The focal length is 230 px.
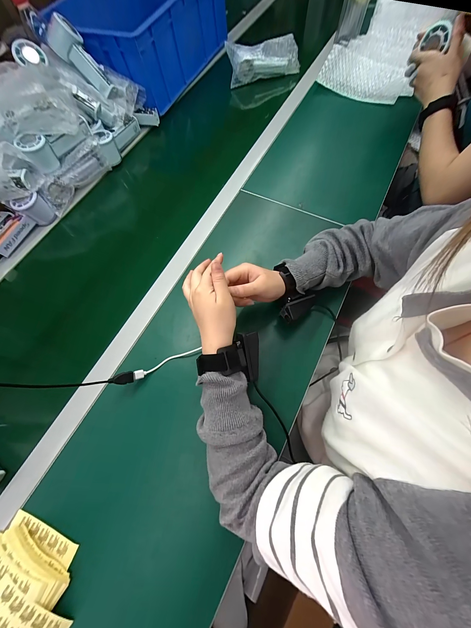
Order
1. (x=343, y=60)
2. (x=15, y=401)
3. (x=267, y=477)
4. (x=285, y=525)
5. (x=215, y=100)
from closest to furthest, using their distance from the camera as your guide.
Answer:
(x=285, y=525) → (x=267, y=477) → (x=343, y=60) → (x=15, y=401) → (x=215, y=100)

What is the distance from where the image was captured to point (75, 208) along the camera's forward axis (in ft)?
1.861

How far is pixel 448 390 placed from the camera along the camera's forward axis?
180 millimetres

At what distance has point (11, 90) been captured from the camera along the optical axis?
452 mm

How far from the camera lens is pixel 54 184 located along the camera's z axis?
51.3 cm

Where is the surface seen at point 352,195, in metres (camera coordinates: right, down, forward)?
(0.396, -0.400, 0.777)

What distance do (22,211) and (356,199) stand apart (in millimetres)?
934

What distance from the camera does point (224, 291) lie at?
29.9 cm

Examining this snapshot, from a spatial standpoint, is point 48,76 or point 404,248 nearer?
point 404,248

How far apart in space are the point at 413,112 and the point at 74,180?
0.863 m

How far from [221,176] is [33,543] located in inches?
48.96

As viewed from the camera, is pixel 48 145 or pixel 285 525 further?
pixel 48 145

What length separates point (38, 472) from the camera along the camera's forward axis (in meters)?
0.371

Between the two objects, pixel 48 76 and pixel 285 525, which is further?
pixel 48 76

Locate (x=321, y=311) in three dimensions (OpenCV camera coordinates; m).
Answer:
(0.154, -0.004, 0.411)

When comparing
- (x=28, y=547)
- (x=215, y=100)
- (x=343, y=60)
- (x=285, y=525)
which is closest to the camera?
(x=285, y=525)

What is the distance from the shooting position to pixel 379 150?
666 mm

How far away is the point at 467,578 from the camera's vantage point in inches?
4.63

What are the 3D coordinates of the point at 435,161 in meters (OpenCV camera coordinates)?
(0.417, -0.317, 0.479)

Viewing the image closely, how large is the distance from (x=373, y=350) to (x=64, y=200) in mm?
692

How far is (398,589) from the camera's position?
0.136 meters

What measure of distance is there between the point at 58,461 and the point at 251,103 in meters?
1.033

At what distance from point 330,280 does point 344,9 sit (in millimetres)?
678
